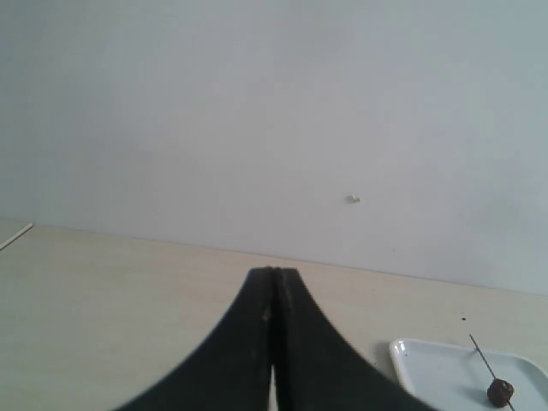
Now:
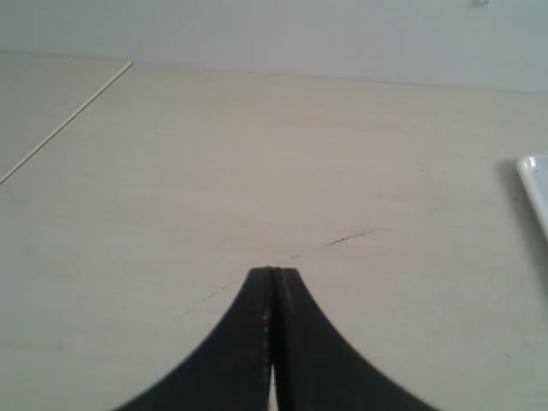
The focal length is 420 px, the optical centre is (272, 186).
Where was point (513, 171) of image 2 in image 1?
[386, 354]
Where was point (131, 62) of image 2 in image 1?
[35, 223]
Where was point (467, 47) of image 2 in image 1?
[347, 235]
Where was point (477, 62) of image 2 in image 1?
[355, 247]
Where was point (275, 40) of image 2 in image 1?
[184, 215]
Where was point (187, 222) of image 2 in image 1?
out of view
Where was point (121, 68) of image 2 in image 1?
[22, 228]
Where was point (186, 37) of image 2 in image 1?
[97, 205]
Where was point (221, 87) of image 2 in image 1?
[125, 255]
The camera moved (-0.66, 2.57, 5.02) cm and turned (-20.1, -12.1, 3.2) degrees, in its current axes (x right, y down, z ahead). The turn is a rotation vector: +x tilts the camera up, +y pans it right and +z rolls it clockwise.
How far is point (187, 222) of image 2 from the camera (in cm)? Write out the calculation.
In image 1: out of view, so can't triangulate
Depth ≈ 39.9 cm
